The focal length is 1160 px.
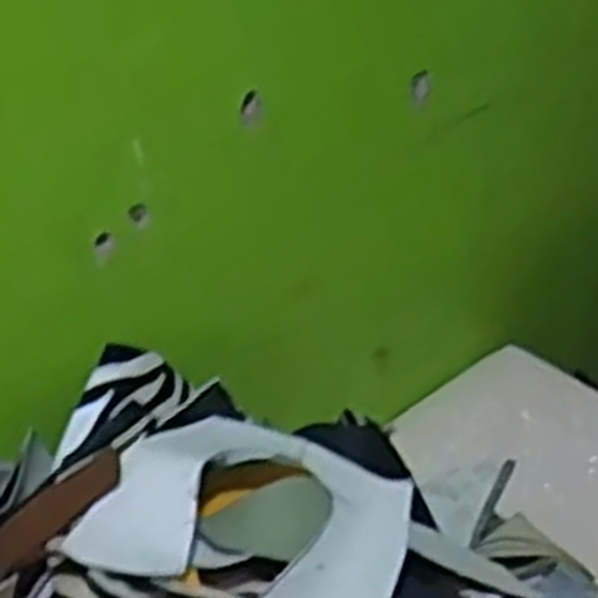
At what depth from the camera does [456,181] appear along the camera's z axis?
85.5 centimetres

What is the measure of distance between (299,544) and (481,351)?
0.499 metres

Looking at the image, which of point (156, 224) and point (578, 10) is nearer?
point (156, 224)

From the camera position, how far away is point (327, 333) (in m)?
0.807

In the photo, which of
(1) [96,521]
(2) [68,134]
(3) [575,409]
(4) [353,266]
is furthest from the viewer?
(3) [575,409]

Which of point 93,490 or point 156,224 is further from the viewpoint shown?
point 156,224

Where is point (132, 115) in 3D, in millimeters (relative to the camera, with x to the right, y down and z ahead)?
(-84, -92, 617)

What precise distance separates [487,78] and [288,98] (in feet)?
0.655

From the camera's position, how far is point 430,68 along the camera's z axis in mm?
776

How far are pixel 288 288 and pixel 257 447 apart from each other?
20.1 cm

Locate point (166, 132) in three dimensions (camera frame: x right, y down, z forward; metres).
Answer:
(-0.069, -0.086, 0.635)

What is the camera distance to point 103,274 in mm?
639

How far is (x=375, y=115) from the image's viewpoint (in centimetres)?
76.7

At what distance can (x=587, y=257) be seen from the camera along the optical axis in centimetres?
104.8

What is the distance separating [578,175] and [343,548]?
56.7cm

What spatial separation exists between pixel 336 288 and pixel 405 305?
3.70 inches

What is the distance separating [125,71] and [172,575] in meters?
0.258

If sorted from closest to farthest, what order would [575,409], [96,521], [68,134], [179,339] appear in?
1. [96,521]
2. [68,134]
3. [179,339]
4. [575,409]

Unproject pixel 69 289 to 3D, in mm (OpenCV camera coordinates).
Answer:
(-119, -4, 625)

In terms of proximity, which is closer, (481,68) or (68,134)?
(68,134)

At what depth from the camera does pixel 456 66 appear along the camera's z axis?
0.794 metres

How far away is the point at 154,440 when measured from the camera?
555 mm

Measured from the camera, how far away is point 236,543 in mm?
519
